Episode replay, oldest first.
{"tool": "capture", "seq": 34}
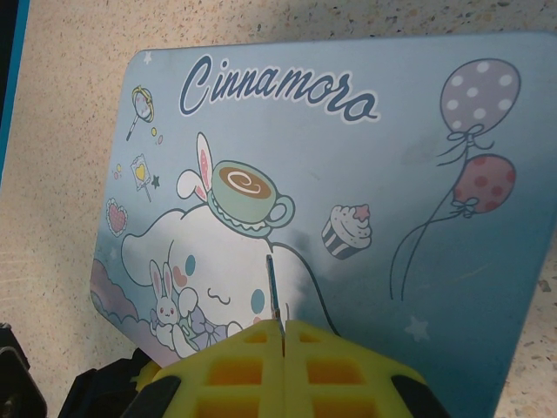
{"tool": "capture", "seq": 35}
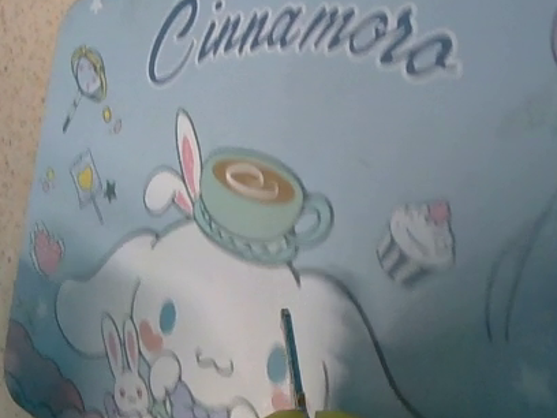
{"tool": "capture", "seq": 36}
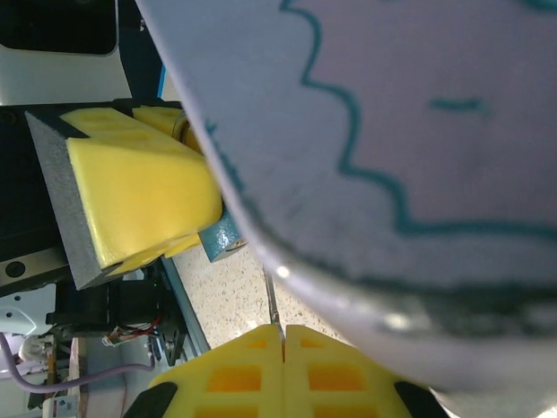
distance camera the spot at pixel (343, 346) Somewhere near 7.7 centimeters.
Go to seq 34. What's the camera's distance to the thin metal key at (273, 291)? It's about 10.3 centimeters away.
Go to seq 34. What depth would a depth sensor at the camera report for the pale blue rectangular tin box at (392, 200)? It's roughly 8.3 centimeters from the lens.
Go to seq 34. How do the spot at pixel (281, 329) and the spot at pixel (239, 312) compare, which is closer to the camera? The spot at pixel (281, 329) is in front.
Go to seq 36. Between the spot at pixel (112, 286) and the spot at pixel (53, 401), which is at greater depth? The spot at pixel (53, 401) is further.
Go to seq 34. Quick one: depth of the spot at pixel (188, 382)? I'd estimate 6.2 centimeters.
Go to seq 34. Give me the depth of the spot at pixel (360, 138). Approximately 8.8 centimeters.
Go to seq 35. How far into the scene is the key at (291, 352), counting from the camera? Looks like 10.5 centimeters.
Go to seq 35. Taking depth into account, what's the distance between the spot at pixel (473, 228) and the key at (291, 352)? I get 4.3 centimeters.
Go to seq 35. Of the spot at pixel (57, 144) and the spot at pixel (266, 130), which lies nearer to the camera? The spot at pixel (266, 130), by the look of it.
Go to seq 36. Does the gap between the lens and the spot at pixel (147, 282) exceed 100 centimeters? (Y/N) N
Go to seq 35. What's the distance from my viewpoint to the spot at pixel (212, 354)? The spot at pixel (212, 354) sits about 11.9 centimeters away.
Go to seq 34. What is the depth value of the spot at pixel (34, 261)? I'd estimate 40.6 centimeters.
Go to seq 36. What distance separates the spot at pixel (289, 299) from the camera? 25.4 centimeters from the camera.
